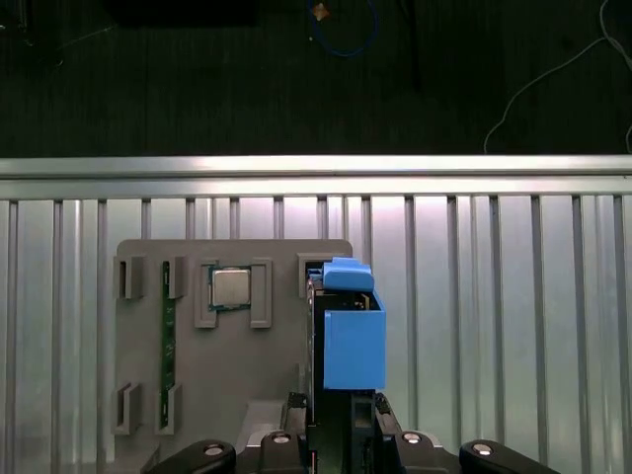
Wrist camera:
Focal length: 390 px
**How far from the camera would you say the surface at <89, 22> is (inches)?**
The surface at <89, 22> sits about 46.0 in away.

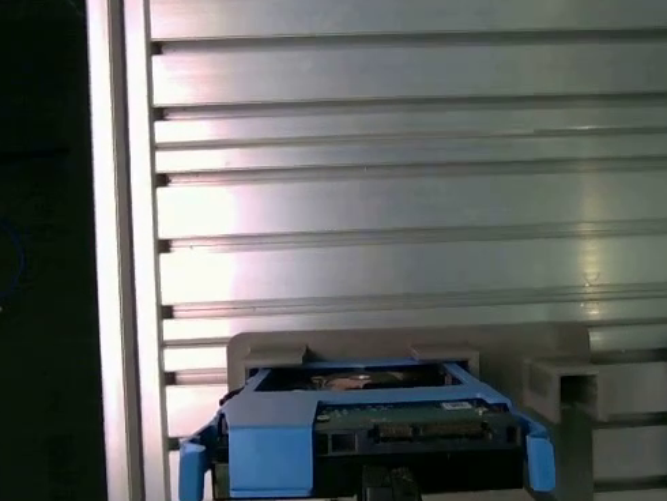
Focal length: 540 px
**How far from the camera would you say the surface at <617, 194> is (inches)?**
The surface at <617, 194> sits about 12.8 in away.

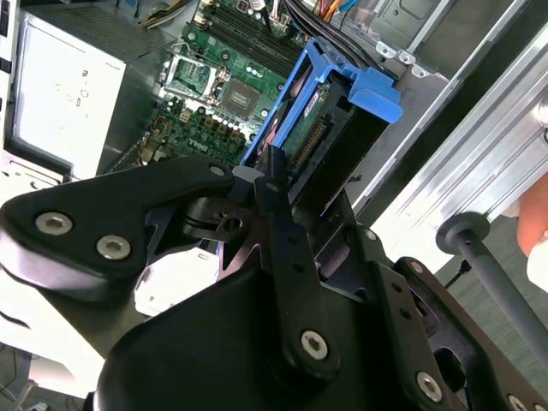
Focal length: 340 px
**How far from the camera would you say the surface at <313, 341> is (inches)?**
The surface at <313, 341> sits about 2.6 in away.

